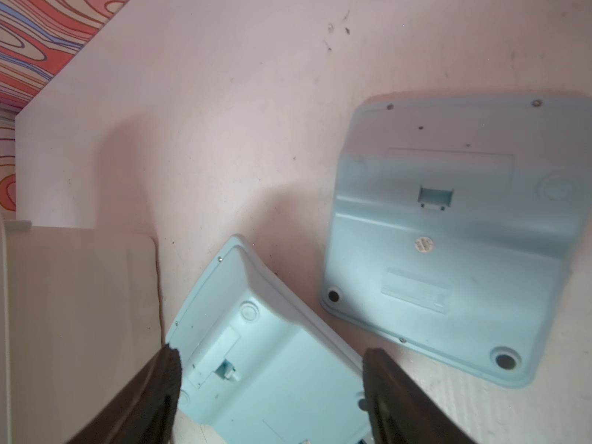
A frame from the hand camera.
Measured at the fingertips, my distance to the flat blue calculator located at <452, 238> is 11.2 cm.
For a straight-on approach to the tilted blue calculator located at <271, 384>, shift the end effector 0.4 cm to the left and 7.4 cm down.
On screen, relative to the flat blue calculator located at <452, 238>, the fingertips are lower.
